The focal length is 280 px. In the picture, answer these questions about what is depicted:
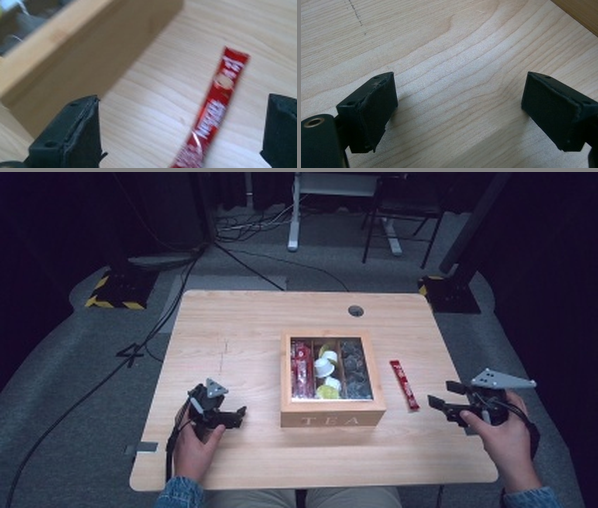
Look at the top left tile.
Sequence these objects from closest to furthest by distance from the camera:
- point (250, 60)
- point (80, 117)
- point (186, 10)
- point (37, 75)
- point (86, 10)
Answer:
point (80, 117)
point (37, 75)
point (86, 10)
point (250, 60)
point (186, 10)

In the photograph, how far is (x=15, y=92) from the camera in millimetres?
173

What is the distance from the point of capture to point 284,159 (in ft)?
0.28

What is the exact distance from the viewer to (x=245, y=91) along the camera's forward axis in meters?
0.26

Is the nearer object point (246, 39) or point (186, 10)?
point (246, 39)

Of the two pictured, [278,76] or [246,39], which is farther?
[246,39]

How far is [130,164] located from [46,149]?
164 millimetres

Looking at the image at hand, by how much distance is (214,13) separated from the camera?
33.1 centimetres

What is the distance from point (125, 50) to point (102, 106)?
5.8 centimetres

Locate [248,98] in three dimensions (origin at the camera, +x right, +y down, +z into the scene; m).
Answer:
(0.094, 0.013, 0.253)

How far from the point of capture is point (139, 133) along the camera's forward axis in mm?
239

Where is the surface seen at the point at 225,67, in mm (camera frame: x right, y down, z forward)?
(75, -16, 265)

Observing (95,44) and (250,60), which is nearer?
(95,44)

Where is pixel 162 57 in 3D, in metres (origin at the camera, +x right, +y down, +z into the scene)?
(0.015, -0.028, 0.292)

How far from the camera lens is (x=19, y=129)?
209mm

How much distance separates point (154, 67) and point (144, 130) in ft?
0.24

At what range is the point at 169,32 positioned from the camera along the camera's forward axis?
1.033 ft

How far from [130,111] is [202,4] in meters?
0.17

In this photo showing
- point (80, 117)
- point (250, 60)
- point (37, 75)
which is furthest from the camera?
point (250, 60)

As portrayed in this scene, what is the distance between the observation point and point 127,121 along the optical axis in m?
0.25

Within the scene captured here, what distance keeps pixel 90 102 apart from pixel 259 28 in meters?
0.27

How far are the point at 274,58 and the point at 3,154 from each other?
0.27 m

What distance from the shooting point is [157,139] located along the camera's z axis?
0.23 meters
